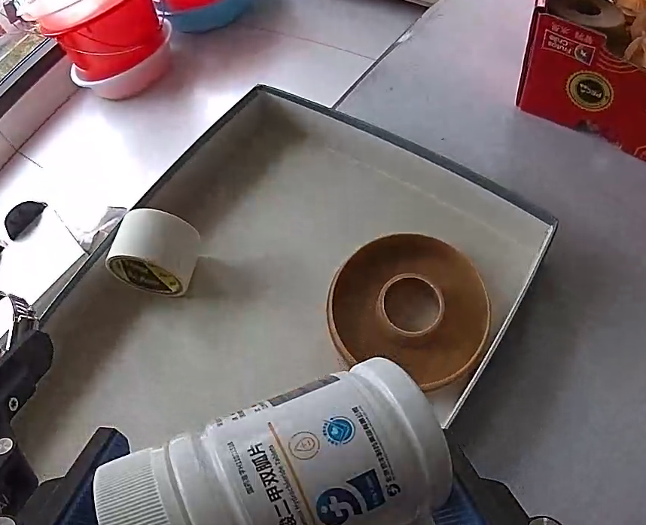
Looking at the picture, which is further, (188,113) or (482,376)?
(188,113)

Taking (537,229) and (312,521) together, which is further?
(537,229)

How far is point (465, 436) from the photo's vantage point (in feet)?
0.686

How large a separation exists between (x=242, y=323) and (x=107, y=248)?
3.57 inches

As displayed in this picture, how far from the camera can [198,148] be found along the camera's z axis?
0.904 feet

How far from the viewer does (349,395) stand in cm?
8.8

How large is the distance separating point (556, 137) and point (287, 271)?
214mm

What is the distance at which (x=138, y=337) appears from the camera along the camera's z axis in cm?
24.6

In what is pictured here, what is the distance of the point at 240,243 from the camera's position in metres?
0.268

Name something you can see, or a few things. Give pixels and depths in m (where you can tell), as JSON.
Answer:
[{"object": "white pill bottle", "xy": [276, 498], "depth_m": 0.074}, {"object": "shallow white tray", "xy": [517, 279]}, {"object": "grey counter", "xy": [555, 189], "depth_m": 0.273}]

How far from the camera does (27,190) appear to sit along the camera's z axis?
1088 mm

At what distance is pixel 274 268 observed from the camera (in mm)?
259

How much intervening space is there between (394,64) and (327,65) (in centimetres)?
89.2

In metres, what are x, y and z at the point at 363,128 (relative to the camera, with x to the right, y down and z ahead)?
(0.025, -0.079, 0.267)

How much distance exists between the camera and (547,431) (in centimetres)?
20.5

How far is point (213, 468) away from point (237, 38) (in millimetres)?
1407

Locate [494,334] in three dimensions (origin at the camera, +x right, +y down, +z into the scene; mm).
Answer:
(90, 36, 228)

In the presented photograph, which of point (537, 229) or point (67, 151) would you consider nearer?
point (537, 229)
